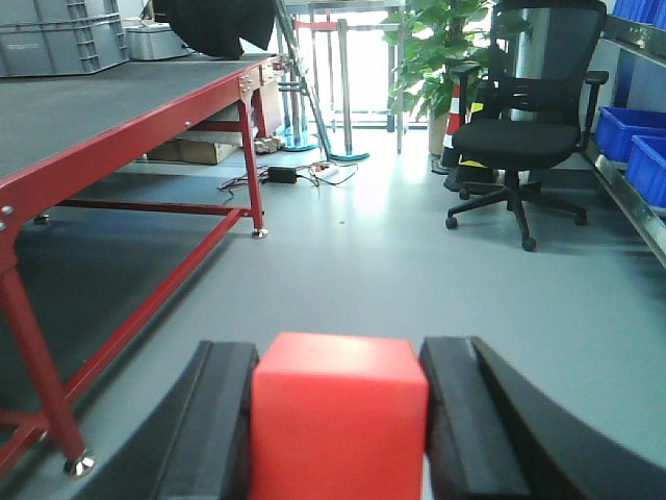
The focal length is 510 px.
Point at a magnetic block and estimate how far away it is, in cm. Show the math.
Pixel: (338, 410)
Opposite edges: (252, 415), (426, 417)
Apparent size = √((426 − 252)² + (417 − 415)²) = 174 px
Real size ≈ 3.1 cm
Depth = focal length × real size / apparent size = 510 × 3.1 / 174 = 9.1 cm
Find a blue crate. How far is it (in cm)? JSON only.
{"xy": [646, 169], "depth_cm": 178.1}
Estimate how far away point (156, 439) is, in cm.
7.9
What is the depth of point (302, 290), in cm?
199.3
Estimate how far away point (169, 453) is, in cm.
7.6
